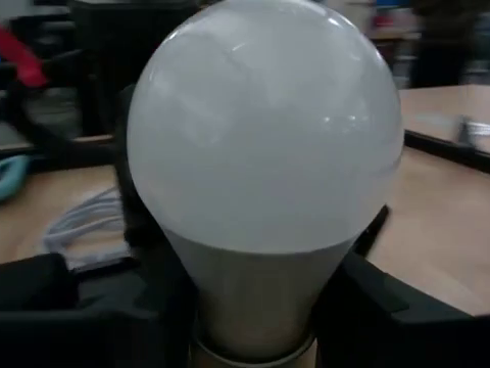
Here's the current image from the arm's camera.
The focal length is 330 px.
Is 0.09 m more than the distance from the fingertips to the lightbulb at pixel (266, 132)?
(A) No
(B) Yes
(B)
